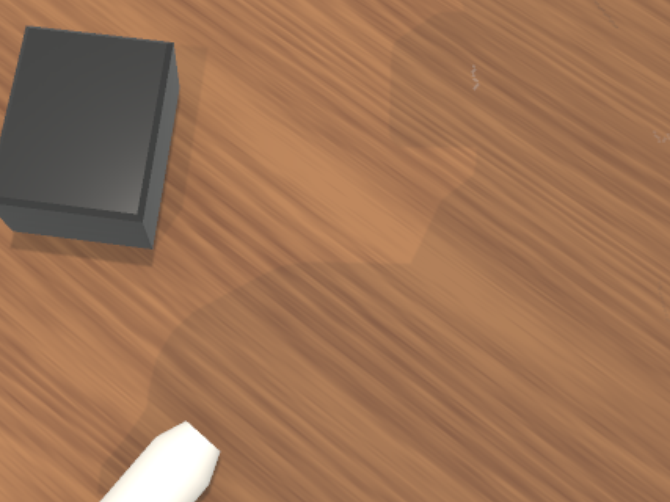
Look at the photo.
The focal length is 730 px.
Estimate the camera's range to the surface at 2,50.
(A) 31.5 centimetres (B) 18.6 centimetres
(B)
How far back from the lens is the block near 87,137?
(A) 32.1 centimetres (B) 7.7 centimetres (C) 15.7 centimetres (D) 65.7 centimetres
(C)
The block near 87,137 to the surface at 637,328, how far?
(A) 13.8 centimetres (B) 7.1 centimetres
(A)
Along the viewing direction, how far away is the surface at 358,157?
(A) 19.1 centimetres (B) 34.3 centimetres
(A)
Measure the surface at 2,50 to the surface at 639,469, straight line.
(A) 4.0 centimetres (B) 6.7 centimetres (C) 18.9 centimetres (D) 11.2 centimetres
(C)
